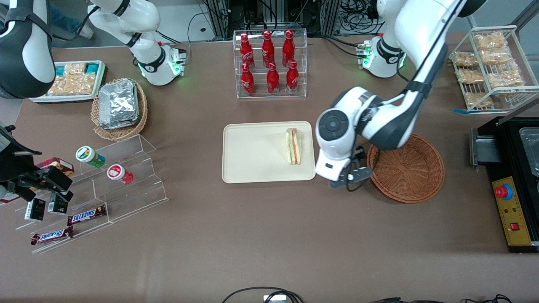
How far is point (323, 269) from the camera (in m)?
0.969
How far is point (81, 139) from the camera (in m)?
1.210
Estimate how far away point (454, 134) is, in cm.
113.7
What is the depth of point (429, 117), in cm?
117.4
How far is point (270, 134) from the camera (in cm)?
117.9
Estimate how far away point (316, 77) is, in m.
1.278
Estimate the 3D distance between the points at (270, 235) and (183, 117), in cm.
63.6
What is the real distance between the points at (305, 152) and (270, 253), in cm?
41.1
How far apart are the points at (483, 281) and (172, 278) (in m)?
1.061
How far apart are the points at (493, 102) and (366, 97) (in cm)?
90.4
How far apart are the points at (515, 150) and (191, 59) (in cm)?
136.3
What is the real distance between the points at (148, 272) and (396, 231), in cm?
90.5
